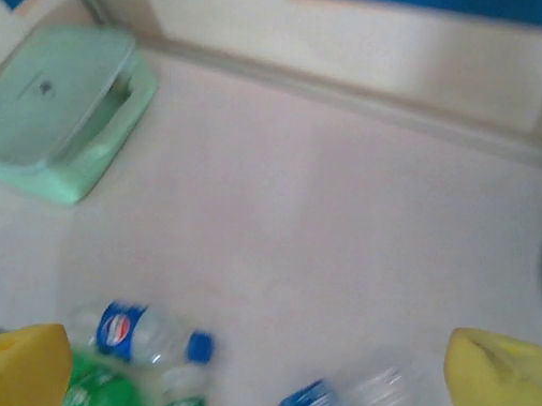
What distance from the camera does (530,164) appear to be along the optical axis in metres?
0.463

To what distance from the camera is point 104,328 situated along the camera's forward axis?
417 millimetres

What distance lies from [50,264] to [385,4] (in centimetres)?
51.1

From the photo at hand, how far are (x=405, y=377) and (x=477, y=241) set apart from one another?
0.511 ft

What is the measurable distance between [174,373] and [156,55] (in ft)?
1.706

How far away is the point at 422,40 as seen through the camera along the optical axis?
1.511ft

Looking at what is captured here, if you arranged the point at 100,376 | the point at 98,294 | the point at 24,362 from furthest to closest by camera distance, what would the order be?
1. the point at 98,294
2. the point at 100,376
3. the point at 24,362

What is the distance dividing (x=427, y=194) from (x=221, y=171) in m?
0.252

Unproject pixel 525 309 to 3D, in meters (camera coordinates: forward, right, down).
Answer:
(0.398, 0.235, 0.098)

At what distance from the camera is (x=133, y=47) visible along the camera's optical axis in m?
0.587

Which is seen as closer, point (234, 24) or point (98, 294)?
point (98, 294)

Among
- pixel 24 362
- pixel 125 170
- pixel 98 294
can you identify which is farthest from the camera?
pixel 125 170

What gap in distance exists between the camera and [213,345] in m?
0.422

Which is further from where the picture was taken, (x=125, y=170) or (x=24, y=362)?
(x=125, y=170)

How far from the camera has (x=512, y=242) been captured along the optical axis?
1.407 ft

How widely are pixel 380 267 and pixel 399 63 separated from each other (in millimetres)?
244

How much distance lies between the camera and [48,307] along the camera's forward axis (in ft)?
1.667

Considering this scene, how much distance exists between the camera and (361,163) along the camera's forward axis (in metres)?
0.510

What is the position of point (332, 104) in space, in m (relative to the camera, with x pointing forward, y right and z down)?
(0.563, 0.081, -0.132)

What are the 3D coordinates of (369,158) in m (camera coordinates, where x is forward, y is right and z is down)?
(0.511, 0.118, -0.054)

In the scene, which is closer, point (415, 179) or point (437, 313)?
point (437, 313)

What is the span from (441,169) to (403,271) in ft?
0.429

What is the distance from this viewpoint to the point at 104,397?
0.384 metres
